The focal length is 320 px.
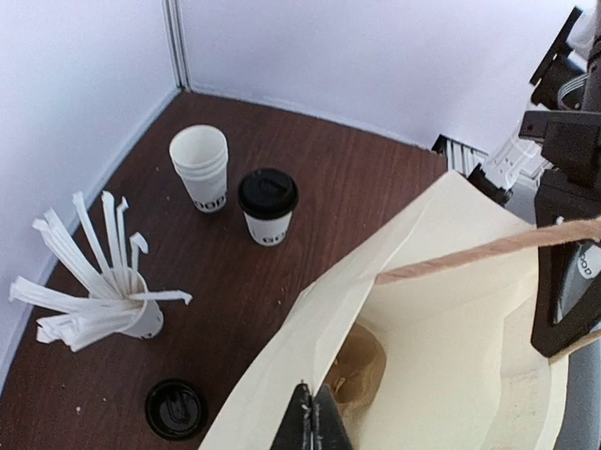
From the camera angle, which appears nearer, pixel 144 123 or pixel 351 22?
pixel 351 22

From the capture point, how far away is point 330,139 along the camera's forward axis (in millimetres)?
683

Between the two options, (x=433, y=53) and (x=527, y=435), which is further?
(x=433, y=53)

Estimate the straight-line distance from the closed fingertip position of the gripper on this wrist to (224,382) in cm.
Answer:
38.3

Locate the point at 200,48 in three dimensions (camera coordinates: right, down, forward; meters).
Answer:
(-0.274, -0.471, 0.672)

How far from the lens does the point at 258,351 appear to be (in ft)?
1.463

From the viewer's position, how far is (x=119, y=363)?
1.324 ft

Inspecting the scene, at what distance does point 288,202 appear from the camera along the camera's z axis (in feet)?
1.451

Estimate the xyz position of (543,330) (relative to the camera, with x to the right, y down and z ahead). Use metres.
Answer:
(0.114, 0.047, 0.121)

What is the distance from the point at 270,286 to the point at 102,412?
1.137ft

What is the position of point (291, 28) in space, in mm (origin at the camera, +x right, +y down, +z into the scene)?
(-39, -452, 593)

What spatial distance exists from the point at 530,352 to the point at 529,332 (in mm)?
13

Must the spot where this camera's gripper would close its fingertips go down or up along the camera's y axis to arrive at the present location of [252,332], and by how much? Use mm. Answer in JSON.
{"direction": "down", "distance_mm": 95}

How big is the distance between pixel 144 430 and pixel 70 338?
24.5 cm

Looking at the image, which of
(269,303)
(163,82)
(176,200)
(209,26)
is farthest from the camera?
(163,82)

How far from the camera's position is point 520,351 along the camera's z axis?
14.8 cm

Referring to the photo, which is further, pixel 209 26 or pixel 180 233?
pixel 209 26

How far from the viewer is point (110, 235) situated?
1.077 feet

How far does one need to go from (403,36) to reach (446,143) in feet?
0.989

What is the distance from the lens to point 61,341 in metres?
0.399

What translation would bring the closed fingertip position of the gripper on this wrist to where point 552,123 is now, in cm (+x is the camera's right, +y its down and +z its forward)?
(9.5, -9.7, 0.2)

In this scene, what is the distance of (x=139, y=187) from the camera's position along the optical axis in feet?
1.861

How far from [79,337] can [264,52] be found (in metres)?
0.686

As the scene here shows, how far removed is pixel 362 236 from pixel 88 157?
0.573 meters

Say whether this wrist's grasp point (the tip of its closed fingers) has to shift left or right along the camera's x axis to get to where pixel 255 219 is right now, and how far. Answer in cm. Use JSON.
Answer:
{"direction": "left", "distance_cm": 7.8}

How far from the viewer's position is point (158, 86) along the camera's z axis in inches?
26.69

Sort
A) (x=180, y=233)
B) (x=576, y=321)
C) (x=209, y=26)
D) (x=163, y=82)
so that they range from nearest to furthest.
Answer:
(x=576, y=321)
(x=180, y=233)
(x=209, y=26)
(x=163, y=82)
